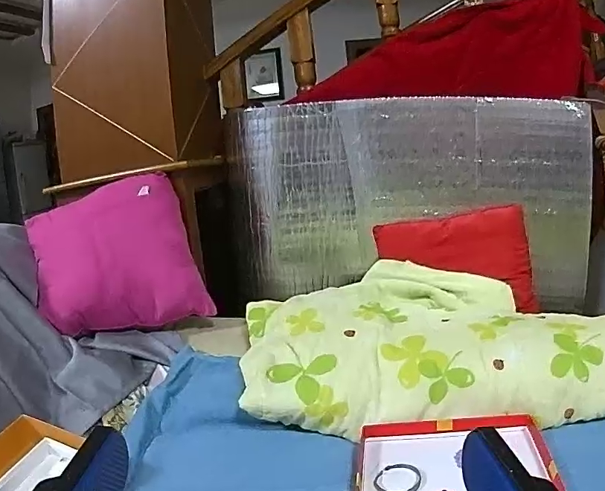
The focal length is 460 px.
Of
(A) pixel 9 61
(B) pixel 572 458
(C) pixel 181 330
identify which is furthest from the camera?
(A) pixel 9 61

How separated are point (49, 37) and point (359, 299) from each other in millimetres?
1114

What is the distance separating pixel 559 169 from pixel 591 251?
0.876 feet

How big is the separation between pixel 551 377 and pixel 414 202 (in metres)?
0.690

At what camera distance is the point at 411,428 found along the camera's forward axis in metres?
0.635

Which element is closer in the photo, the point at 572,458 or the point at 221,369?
the point at 572,458

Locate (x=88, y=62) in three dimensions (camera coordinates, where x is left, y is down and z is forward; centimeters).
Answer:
(56.7, -51.2, 107.2)

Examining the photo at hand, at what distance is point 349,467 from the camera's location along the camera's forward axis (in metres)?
0.596

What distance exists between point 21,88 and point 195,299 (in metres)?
5.079

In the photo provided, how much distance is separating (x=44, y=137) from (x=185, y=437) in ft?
16.308

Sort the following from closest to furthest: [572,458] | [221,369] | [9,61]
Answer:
[572,458], [221,369], [9,61]

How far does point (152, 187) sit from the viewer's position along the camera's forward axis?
1.031 m

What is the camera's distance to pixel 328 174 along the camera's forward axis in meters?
1.239

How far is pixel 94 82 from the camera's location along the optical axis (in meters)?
1.080

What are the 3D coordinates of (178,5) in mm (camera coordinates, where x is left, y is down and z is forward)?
(327, -666, 1097)

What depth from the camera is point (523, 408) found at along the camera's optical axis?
611 millimetres

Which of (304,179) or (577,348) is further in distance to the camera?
(304,179)

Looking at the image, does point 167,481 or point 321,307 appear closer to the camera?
point 167,481

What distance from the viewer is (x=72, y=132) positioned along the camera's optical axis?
3.664 ft

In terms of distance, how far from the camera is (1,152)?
381.5 centimetres

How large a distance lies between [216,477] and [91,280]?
0.509m

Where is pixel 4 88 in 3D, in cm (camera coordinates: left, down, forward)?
(336.9, -193.4, 424.5)

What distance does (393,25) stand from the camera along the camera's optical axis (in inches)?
46.76
